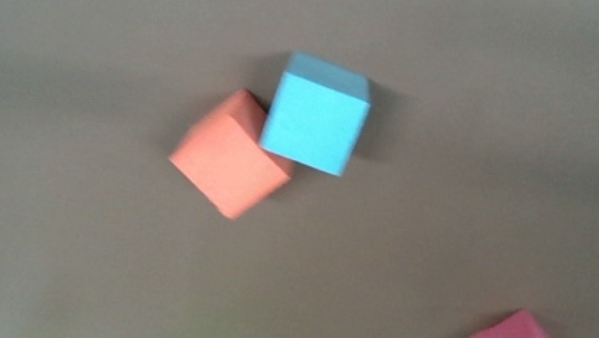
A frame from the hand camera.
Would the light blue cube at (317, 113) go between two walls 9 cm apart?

yes

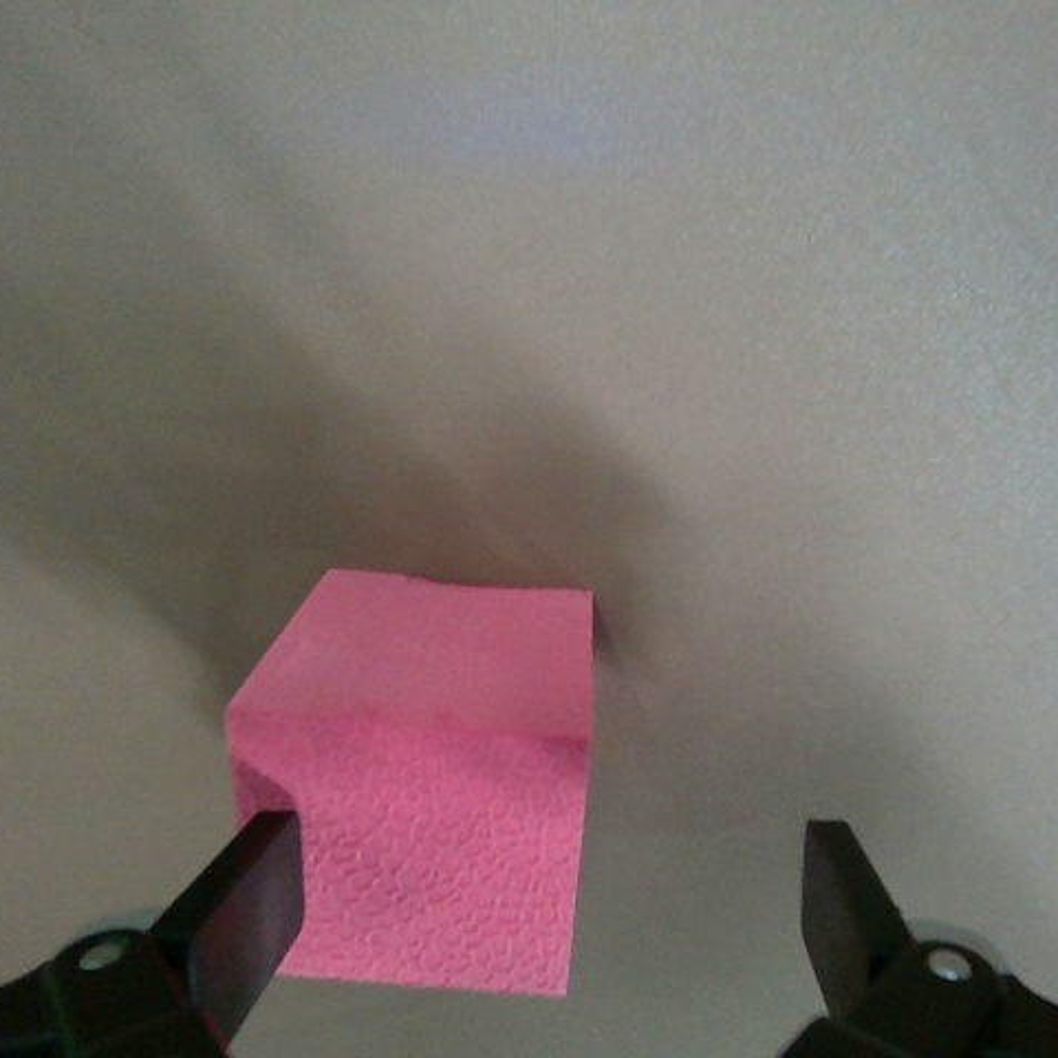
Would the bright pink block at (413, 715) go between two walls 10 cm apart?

yes

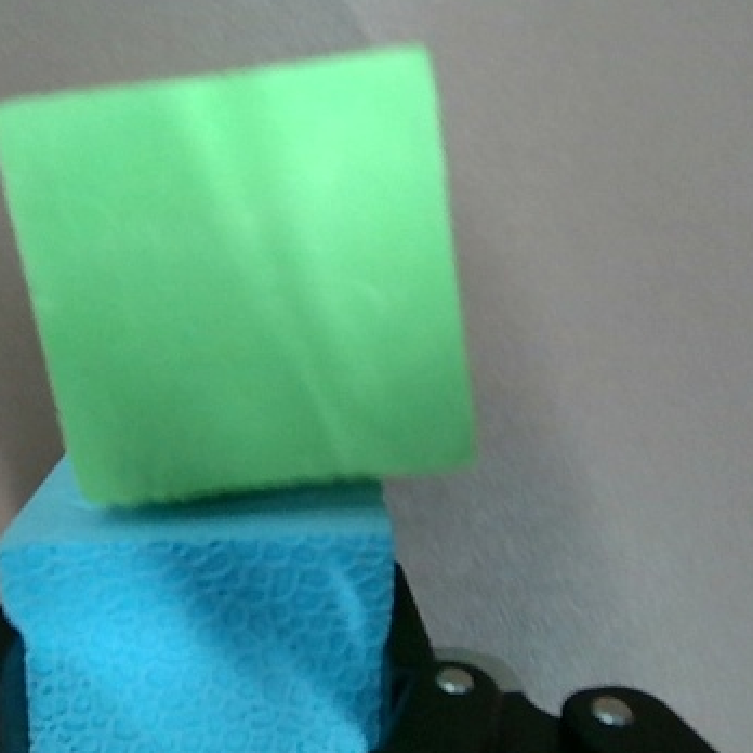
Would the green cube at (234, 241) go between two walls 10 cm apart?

yes

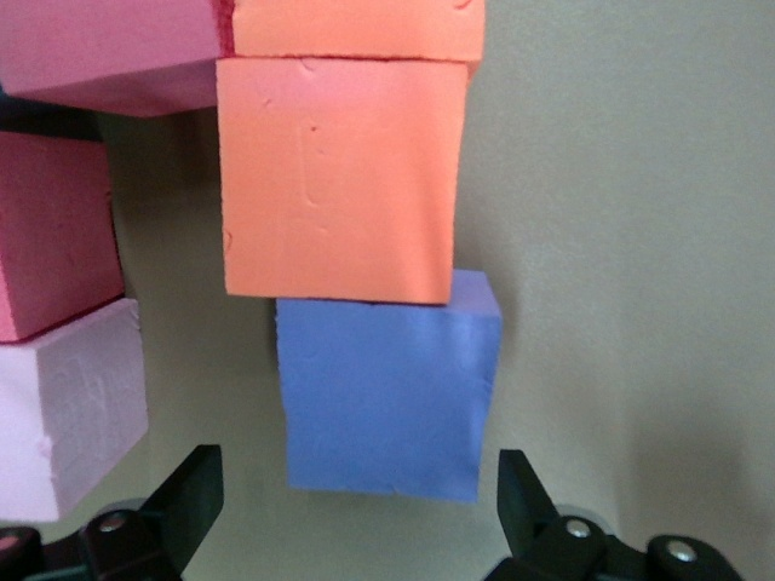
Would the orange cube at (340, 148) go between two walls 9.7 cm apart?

yes

